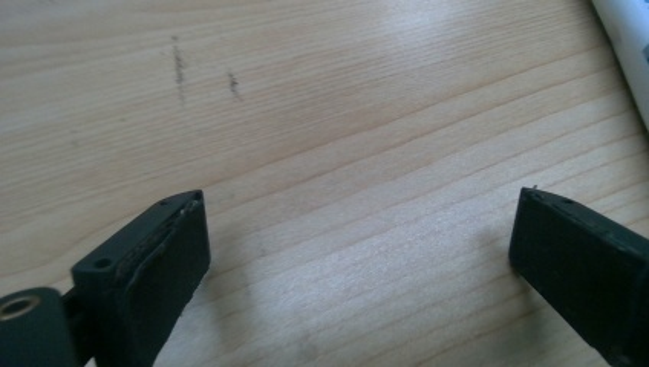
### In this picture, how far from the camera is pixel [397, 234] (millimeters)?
101mm.

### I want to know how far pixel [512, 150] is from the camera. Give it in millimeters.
111mm.

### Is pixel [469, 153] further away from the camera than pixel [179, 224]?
Yes.

